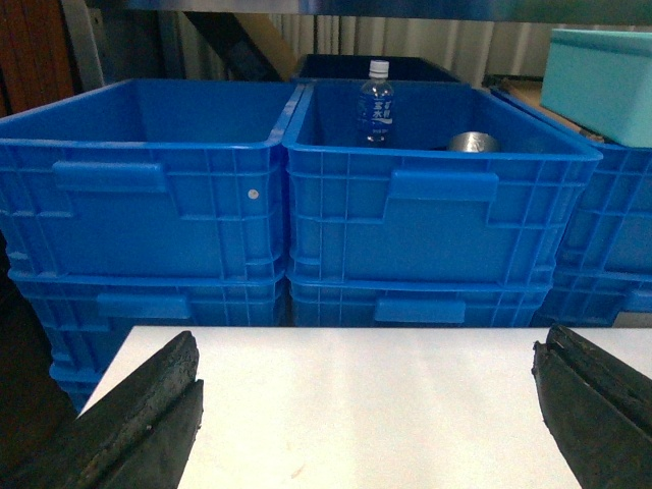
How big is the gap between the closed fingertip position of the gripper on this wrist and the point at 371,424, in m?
0.31

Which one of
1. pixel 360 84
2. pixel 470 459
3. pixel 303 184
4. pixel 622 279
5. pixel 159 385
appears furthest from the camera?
pixel 360 84

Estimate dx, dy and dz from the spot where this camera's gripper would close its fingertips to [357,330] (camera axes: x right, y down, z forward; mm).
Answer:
(17, 66, 381)

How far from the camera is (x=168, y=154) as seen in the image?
384 millimetres

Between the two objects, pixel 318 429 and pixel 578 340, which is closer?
pixel 578 340

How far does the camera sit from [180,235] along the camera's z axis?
0.43 m

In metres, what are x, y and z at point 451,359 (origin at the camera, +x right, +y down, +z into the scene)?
(0.126, 0.113, 0.444)

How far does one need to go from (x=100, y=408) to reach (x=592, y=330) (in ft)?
1.79

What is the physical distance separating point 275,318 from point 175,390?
41.5 cm

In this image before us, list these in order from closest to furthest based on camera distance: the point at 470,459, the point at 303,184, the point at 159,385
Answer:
the point at 159,385, the point at 470,459, the point at 303,184

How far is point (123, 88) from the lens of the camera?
674 millimetres

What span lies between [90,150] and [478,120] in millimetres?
615

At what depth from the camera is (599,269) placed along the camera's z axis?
506 millimetres

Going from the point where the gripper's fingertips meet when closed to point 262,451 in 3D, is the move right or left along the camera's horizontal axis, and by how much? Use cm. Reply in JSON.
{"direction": "left", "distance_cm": 7.1}

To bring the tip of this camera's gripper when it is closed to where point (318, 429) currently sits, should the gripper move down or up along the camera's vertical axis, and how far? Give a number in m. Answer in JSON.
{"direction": "down", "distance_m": 0.135}

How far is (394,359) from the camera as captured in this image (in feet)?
1.46

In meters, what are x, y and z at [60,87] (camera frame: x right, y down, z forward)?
(-0.506, -0.310, 0.754)

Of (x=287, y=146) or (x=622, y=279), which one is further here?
(x=622, y=279)

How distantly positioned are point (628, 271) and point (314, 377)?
0.41 meters

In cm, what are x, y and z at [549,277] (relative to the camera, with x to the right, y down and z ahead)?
(24.9, 2.6, 47.6)

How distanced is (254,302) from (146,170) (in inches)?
7.21

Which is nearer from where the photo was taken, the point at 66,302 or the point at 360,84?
the point at 66,302

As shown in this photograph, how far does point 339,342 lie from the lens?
46.4 centimetres

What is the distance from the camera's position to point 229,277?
460 mm

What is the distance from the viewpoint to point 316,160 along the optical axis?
39.4 centimetres

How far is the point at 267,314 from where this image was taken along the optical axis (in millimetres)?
492

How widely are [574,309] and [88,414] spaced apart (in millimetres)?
590
